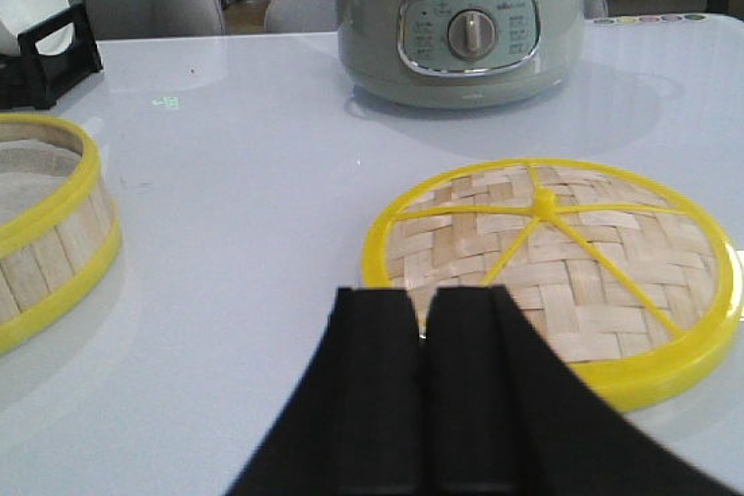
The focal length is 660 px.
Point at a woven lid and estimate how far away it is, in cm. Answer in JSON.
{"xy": [622, 272], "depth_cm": 35.2}
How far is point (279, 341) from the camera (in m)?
0.364
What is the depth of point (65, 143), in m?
0.485
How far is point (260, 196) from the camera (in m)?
0.504
